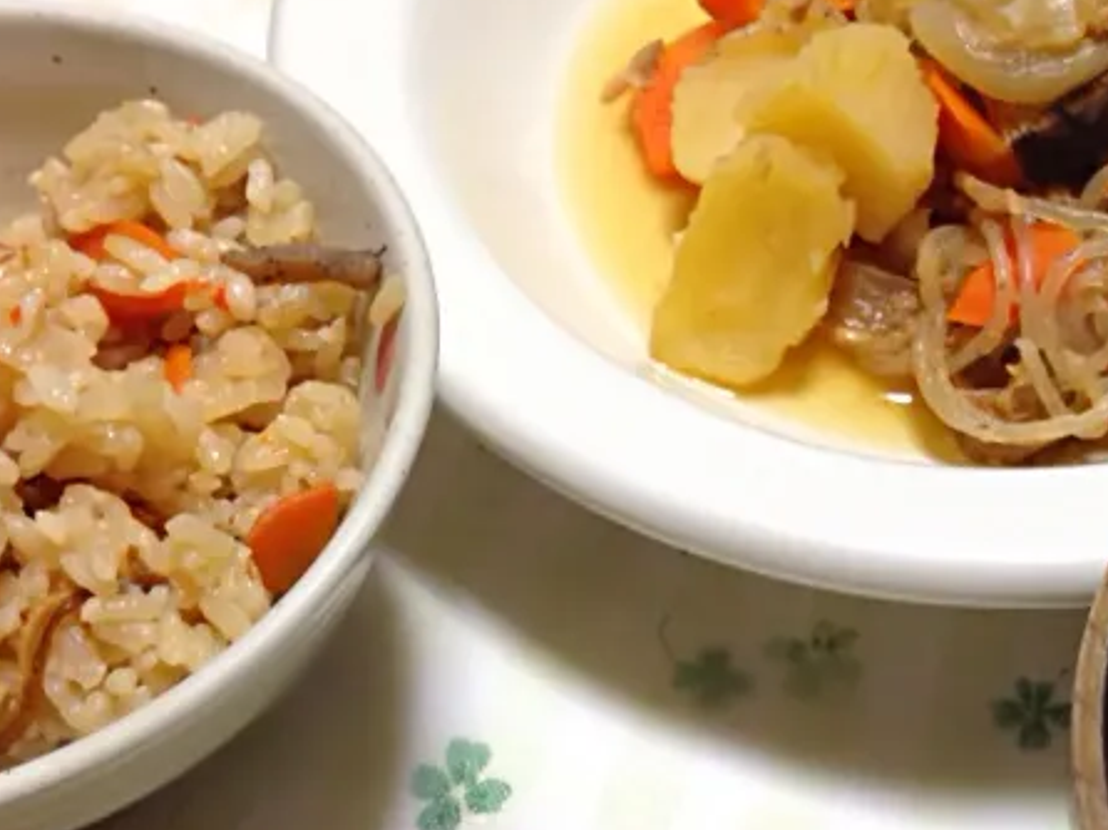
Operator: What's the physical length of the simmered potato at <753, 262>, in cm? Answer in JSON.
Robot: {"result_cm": 3.6}
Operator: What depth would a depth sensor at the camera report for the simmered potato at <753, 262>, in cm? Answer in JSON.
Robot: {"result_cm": 42.5}
